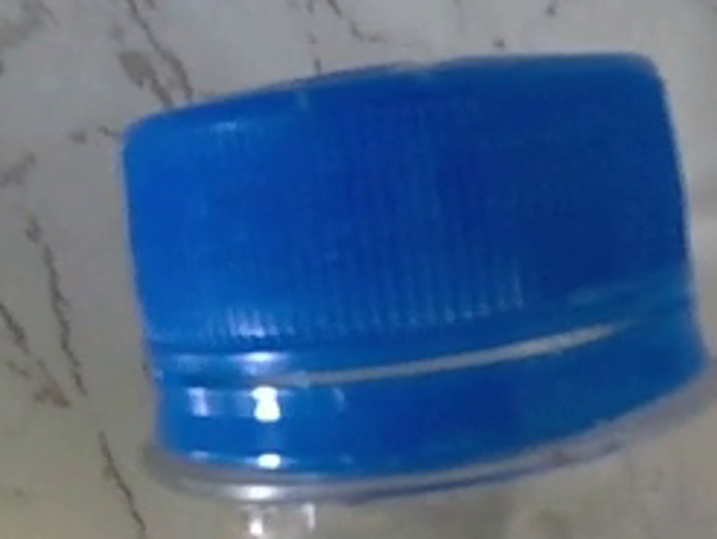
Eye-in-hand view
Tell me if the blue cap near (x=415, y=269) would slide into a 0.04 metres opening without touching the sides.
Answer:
yes
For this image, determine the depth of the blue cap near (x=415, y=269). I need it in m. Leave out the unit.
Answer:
0.069
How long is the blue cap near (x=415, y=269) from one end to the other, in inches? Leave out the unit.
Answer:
1.5
